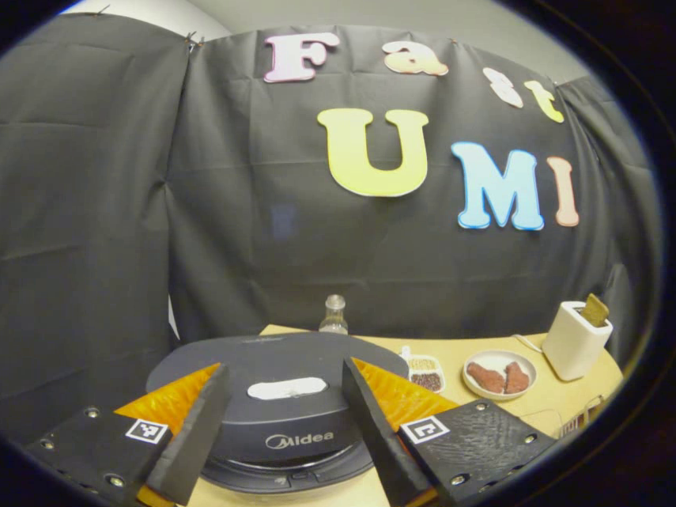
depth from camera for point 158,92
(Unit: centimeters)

58.0 centimeters

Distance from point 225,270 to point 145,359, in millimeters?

458 millimeters

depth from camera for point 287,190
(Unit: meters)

0.708 meters

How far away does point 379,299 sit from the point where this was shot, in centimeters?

75.6 centimeters

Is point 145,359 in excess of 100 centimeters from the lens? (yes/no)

no

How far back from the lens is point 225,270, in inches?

29.3 inches

